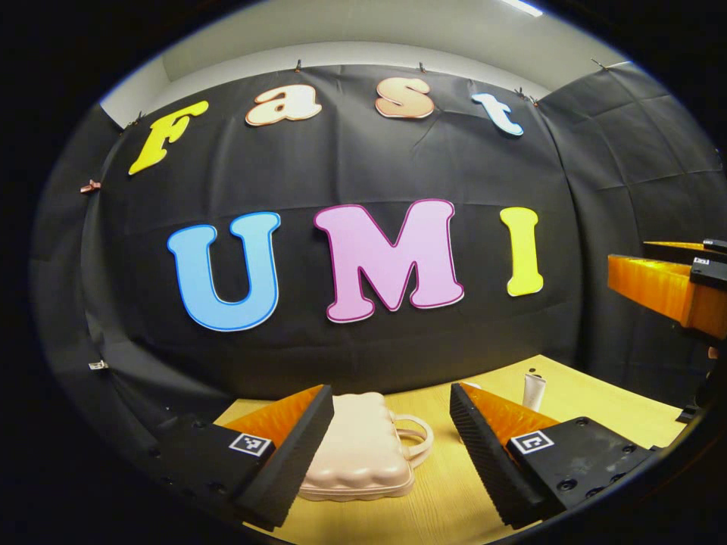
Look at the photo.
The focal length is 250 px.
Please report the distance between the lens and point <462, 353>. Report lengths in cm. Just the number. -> 65.3
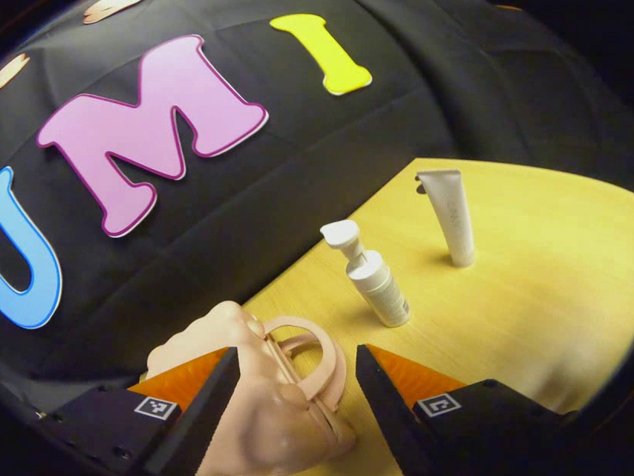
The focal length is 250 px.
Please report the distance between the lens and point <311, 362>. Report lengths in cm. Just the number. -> 32.2
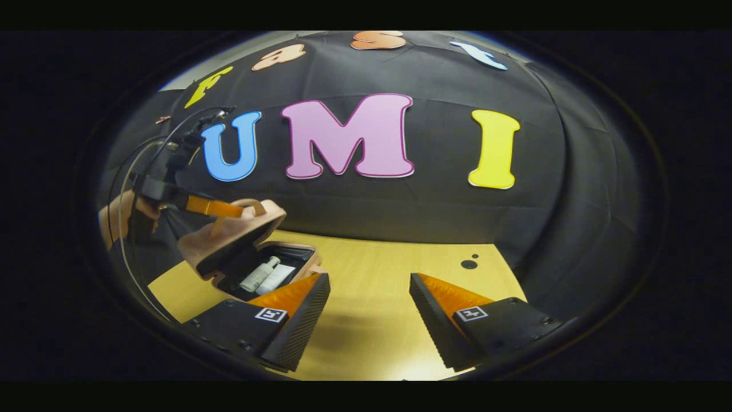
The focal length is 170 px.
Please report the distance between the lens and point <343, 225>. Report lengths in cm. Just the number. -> 60.2
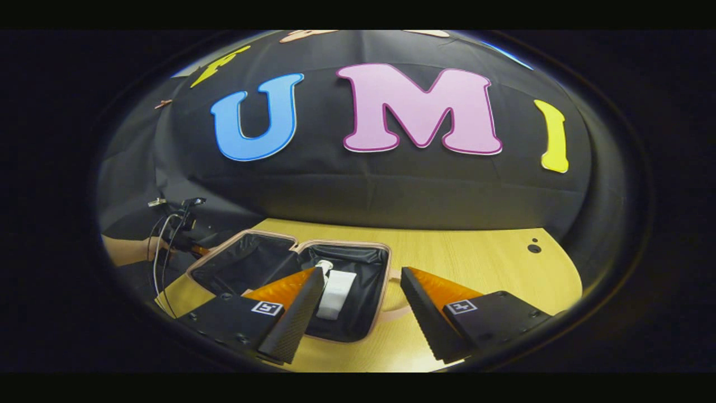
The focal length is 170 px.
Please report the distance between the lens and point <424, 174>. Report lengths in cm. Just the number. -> 37.8
